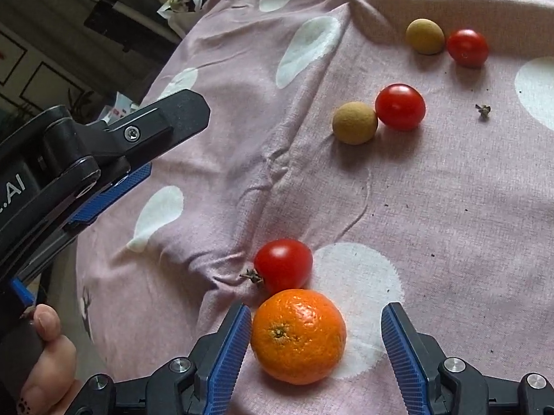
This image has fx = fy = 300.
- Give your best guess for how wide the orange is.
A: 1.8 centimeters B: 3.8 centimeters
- B: 3.8 centimeters
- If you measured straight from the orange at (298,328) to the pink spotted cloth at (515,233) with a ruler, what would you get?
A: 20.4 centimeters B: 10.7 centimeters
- B: 10.7 centimeters
